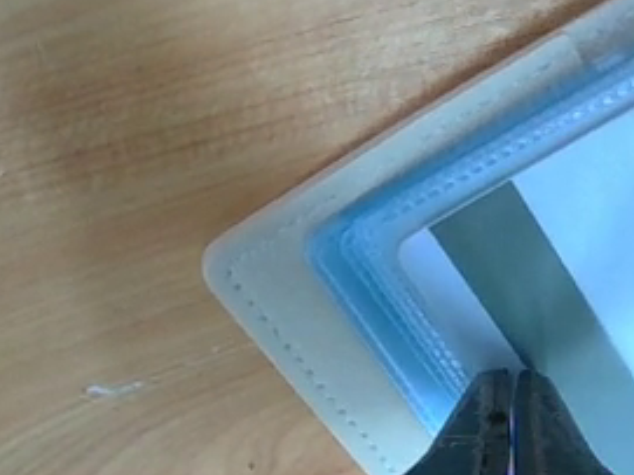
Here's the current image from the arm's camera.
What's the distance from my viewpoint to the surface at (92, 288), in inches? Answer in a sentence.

From where the picture was taken, the surface at (92, 288) is about 5.5 inches away.

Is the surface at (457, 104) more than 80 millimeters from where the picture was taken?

Yes.

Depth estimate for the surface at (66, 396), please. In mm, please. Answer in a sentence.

Measured from the camera, the surface at (66, 396) is 145 millimeters away.

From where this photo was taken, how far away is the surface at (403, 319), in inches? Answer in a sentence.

Seen from the camera, the surface at (403, 319) lies at a depth of 5.9 inches.

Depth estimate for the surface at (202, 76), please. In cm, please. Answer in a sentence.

The surface at (202, 76) sits 12.9 centimeters from the camera.

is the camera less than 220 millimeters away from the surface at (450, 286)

Yes.

